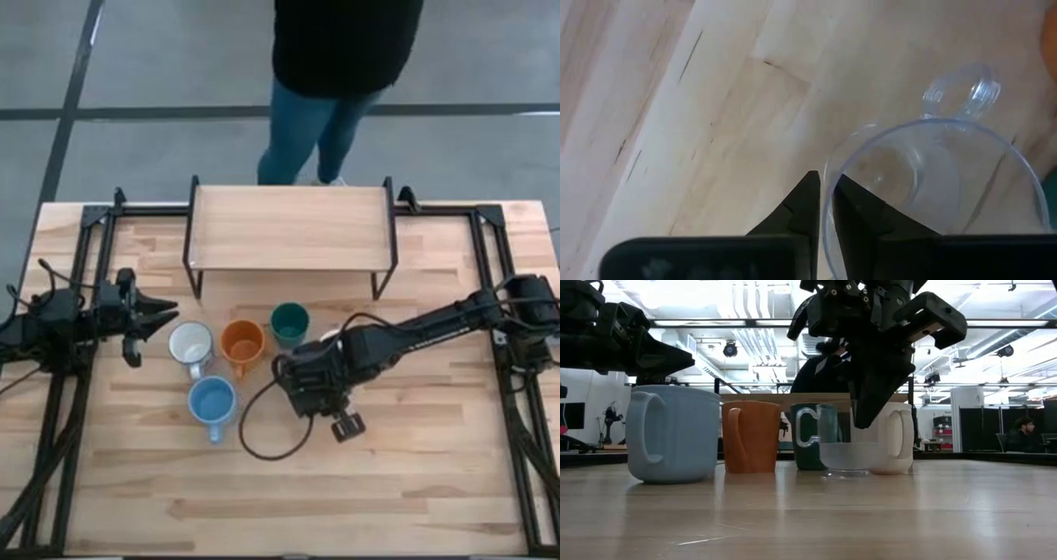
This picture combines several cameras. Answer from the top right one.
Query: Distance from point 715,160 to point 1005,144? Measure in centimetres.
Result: 19.1
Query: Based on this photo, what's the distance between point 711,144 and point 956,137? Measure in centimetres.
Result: 16.1
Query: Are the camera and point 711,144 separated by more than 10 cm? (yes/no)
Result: yes
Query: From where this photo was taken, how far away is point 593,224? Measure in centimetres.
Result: 17.6
